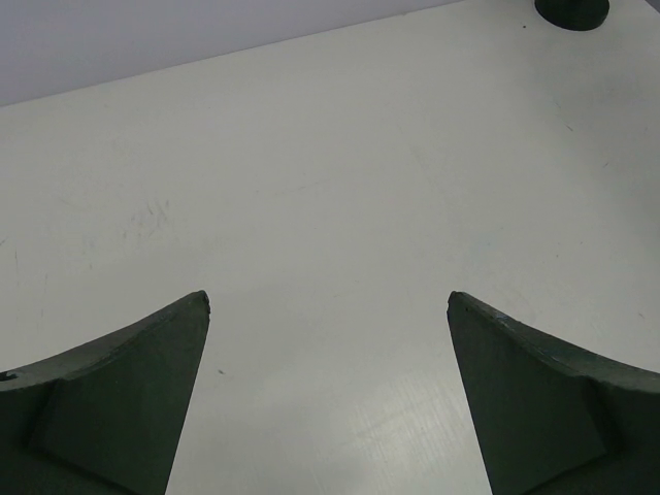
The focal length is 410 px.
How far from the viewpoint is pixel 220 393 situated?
377 millimetres

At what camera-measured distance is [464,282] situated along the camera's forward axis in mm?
432

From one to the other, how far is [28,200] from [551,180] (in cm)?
62.0

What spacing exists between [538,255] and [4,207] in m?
0.605

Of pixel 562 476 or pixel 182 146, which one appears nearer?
pixel 562 476

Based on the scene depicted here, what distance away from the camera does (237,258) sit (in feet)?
1.430

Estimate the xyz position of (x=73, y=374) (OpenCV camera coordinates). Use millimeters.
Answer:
(-48, 22, 75)

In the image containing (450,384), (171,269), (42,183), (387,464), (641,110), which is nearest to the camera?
(387,464)

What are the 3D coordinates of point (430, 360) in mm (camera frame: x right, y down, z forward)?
(96, 104, 396)

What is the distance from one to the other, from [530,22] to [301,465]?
69.6 centimetres

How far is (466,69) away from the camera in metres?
0.572

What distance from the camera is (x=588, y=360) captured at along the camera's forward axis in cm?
8.4

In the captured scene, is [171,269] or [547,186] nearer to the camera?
[171,269]

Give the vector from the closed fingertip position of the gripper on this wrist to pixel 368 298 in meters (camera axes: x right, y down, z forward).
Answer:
(0.039, 0.029, 0.272)

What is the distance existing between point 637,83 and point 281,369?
24.81 inches

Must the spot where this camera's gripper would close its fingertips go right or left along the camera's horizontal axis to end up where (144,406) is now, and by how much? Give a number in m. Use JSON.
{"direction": "left", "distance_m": 0.044}

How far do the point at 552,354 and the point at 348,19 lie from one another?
2.062ft

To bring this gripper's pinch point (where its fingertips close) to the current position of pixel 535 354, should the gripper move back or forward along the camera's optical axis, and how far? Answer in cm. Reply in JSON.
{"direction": "back", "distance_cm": 6.2}

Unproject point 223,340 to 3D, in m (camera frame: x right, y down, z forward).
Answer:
(-0.108, 0.085, 0.398)

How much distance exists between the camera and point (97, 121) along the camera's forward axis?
0.511m

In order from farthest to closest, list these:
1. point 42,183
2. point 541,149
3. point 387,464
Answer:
point 541,149, point 42,183, point 387,464

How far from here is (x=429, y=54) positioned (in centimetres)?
58.3

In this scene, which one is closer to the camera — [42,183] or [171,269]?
[171,269]

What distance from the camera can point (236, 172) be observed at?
19.02 inches

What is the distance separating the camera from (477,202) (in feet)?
1.562

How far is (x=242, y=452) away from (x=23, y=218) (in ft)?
1.169

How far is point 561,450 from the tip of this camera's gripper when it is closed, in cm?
8.8
